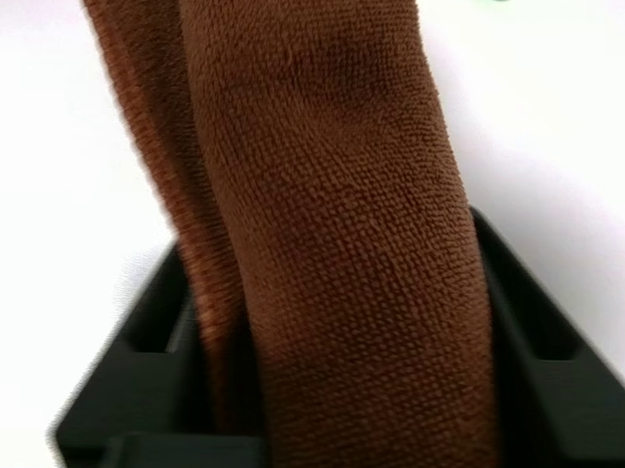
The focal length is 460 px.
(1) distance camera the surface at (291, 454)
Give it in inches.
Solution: around 3.2 in
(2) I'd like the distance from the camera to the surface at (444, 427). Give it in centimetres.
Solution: around 7.7 cm
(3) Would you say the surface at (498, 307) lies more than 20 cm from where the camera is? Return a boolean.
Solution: false
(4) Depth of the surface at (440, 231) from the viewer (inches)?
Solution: around 3.3 in
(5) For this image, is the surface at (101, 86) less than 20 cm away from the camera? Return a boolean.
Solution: true
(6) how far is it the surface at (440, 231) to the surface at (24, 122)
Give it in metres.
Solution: around 0.115 m
